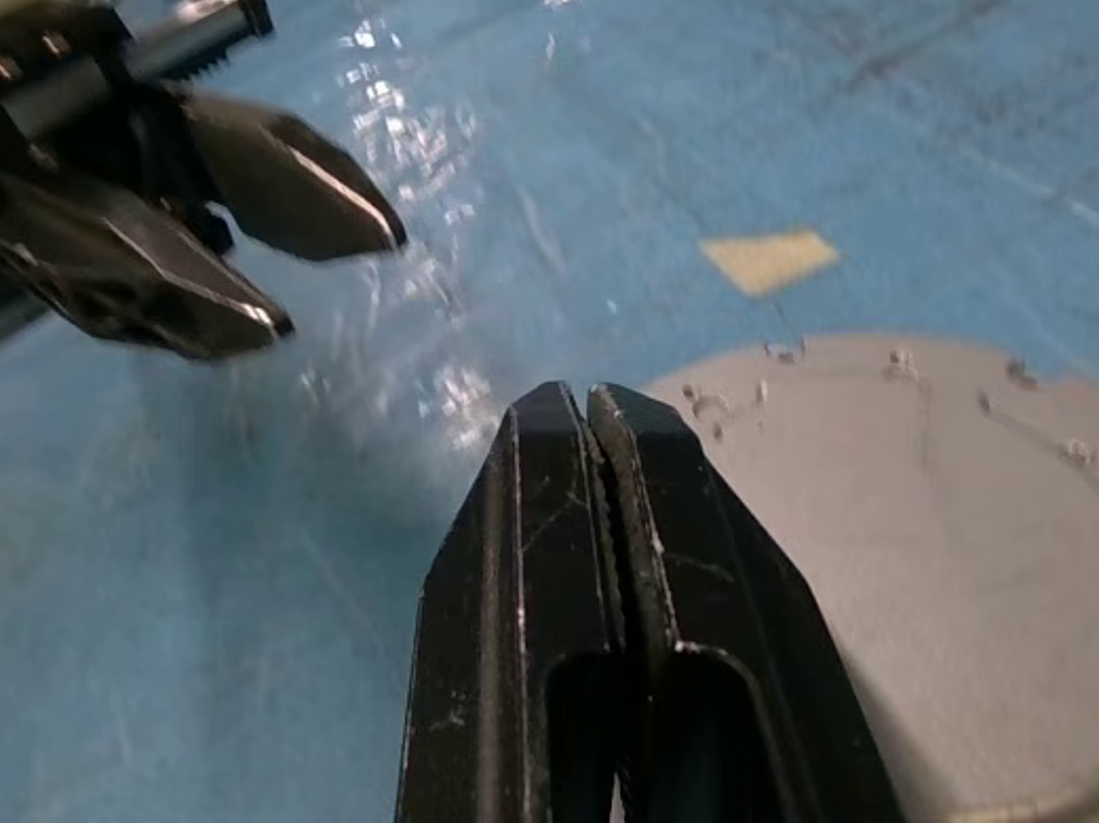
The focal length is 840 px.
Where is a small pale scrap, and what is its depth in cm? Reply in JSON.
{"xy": [758, 264], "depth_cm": 21.4}
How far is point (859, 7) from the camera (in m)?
0.277
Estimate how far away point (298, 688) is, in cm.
18.0
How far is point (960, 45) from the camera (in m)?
0.242
